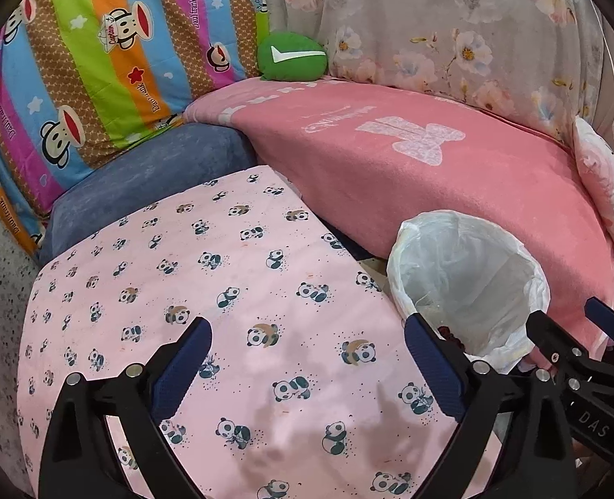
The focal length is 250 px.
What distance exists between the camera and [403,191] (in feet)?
1.420

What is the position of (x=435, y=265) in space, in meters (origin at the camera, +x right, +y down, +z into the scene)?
(0.233, 0.031, 0.414)

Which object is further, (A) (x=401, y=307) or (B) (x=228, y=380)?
(A) (x=401, y=307)

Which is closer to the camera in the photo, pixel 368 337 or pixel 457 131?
pixel 368 337

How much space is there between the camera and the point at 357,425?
0.184 meters

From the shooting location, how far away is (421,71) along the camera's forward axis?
2.472ft

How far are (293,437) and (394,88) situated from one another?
117.1 cm

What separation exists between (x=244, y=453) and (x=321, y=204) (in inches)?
21.92

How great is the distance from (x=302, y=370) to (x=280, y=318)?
0.214 feet

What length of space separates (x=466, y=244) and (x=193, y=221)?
470mm

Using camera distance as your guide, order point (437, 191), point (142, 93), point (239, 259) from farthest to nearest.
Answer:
point (142, 93) → point (437, 191) → point (239, 259)

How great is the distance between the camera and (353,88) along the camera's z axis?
86.2 cm

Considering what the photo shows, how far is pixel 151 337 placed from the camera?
0.824 feet

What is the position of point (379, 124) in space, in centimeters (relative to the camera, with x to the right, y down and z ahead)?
(17.7, -30.5, 54.0)

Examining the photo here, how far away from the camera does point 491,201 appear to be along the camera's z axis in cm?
33.5

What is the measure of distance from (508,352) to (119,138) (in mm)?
1204

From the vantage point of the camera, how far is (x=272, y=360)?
236mm

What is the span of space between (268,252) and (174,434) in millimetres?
258

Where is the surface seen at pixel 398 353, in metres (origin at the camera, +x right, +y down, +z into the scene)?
(0.093, 0.107, 0.228)

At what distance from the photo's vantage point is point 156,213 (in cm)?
42.4

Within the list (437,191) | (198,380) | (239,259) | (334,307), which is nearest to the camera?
(198,380)

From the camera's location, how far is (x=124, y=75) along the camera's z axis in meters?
0.553

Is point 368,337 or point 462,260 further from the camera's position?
point 462,260
